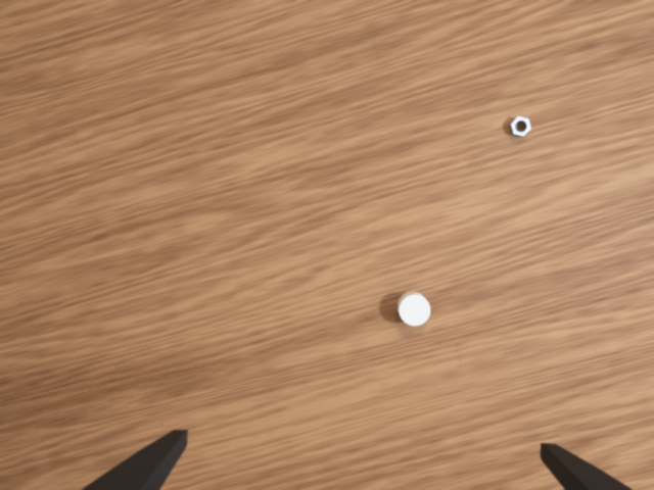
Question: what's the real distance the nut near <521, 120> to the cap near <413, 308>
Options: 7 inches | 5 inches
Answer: 5 inches

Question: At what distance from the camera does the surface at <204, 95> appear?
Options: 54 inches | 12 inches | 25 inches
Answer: 12 inches

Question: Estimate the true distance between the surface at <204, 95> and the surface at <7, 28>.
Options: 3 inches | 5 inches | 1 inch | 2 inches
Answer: 5 inches

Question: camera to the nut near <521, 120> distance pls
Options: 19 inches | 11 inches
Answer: 11 inches

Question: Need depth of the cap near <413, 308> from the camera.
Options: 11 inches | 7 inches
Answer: 11 inches

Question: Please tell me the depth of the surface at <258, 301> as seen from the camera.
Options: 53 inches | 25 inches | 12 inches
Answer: 12 inches

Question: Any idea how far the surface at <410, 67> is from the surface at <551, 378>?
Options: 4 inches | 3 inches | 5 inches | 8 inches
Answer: 8 inches

